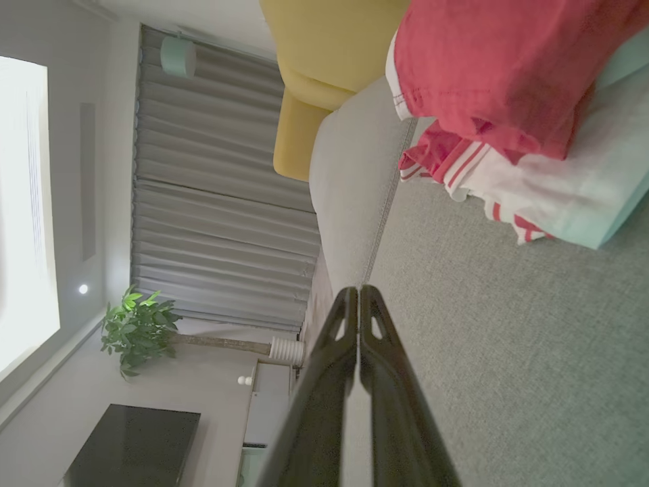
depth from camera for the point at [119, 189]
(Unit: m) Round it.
Around 3.6 m.
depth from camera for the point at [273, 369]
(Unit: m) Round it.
Around 3.1 m.
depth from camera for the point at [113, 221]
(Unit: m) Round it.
Around 3.7 m.
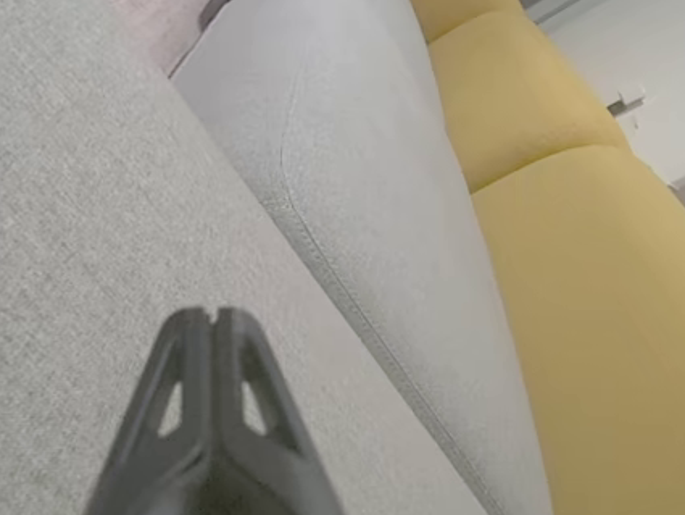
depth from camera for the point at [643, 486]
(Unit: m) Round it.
Around 1.0 m.
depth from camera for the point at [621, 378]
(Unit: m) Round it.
Around 1.1 m.
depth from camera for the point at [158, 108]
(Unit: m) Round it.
Around 0.4 m.
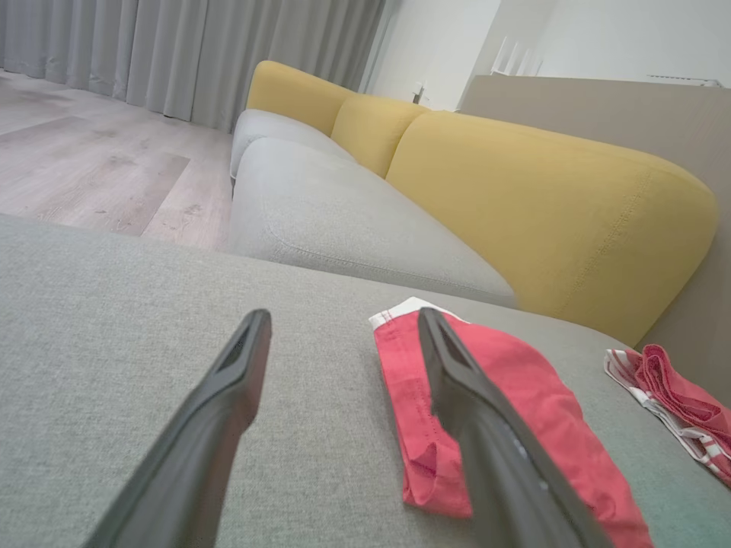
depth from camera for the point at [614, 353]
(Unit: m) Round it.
Around 0.4 m.
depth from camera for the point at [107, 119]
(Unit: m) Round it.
Around 2.3 m.
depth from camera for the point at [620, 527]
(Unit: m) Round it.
Around 0.2 m.
